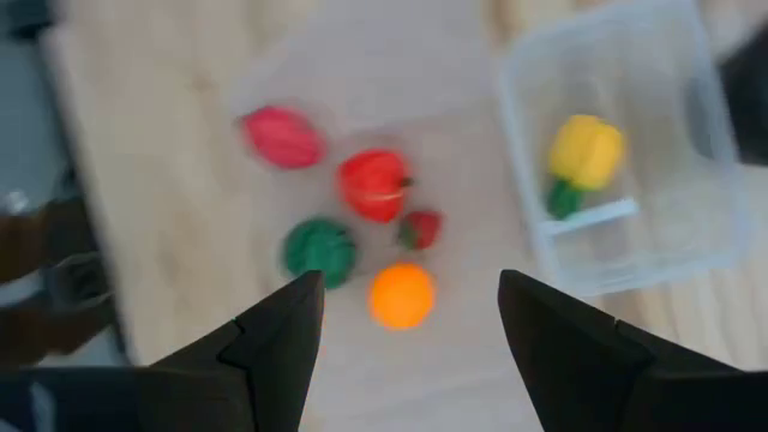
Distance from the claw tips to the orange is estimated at 8.0 inches.
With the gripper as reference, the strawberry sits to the right.
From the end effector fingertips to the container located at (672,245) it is 12.3 inches.
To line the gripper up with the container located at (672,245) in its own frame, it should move 9.1 inches right and 3.0 inches down.
